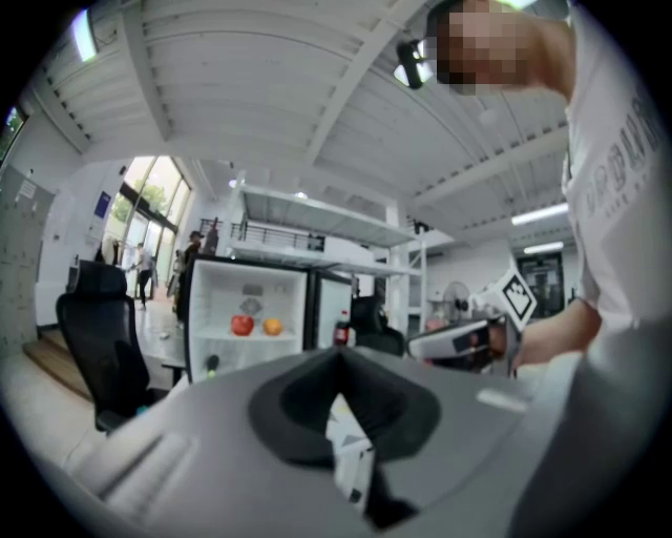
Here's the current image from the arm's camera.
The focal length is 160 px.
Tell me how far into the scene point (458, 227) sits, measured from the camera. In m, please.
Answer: 3.210 metres
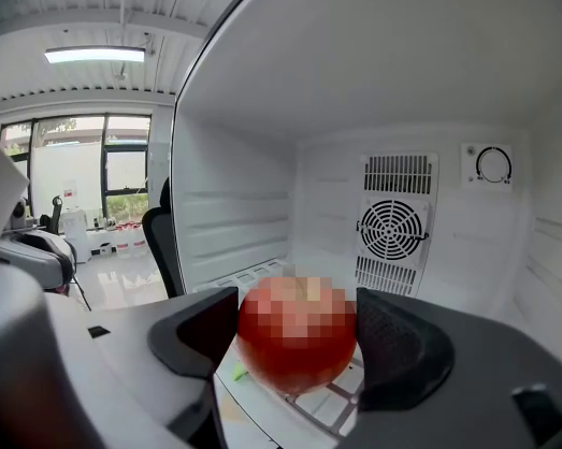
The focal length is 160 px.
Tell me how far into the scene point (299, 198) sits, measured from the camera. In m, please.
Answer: 0.291 metres
